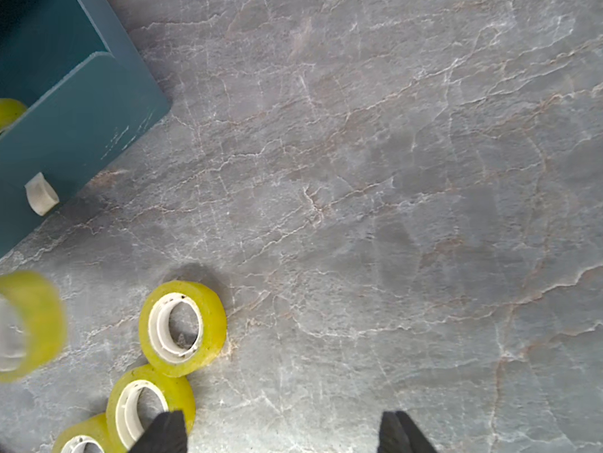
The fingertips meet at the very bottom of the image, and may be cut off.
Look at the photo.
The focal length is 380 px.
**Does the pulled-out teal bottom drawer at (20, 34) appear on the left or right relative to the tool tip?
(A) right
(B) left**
(B) left

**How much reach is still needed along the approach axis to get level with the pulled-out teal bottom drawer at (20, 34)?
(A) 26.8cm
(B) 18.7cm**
(A) 26.8cm

